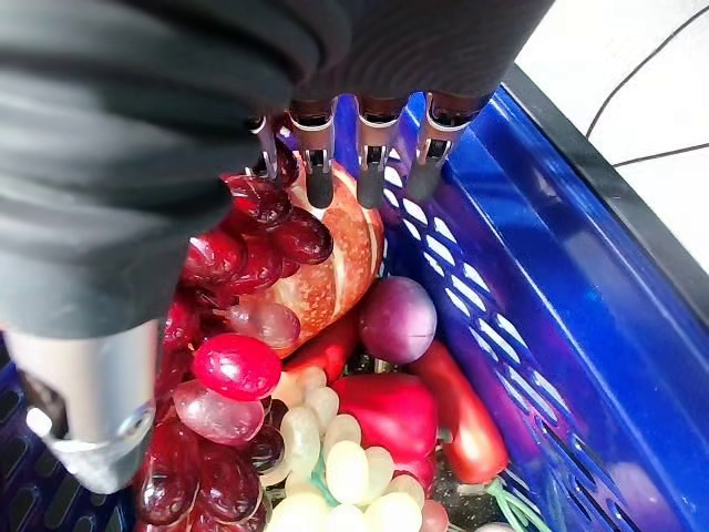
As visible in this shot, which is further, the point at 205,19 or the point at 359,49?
the point at 359,49

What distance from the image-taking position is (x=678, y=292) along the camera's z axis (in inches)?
4.52

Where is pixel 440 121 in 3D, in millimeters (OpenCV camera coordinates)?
(34, -53, 115)

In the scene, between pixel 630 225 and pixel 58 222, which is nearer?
pixel 58 222

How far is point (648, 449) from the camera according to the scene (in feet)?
0.46

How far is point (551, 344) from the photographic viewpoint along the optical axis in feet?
0.52

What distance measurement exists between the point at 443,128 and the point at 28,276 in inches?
4.56

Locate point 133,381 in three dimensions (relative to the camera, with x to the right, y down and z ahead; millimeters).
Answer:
(-36, 17, 62)

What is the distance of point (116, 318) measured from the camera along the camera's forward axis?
53mm

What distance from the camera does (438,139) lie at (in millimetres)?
122

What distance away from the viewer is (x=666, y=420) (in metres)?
0.13

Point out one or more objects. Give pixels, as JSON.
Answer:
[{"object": "red grapes", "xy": [237, 366]}, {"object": "basket", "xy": [520, 276]}]

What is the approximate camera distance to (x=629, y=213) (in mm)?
125

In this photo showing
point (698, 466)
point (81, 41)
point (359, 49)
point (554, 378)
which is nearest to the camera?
point (81, 41)

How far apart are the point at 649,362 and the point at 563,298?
36 millimetres

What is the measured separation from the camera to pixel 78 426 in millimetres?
61

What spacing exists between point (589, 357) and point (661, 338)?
3.1 cm

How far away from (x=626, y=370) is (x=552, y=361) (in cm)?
3.0
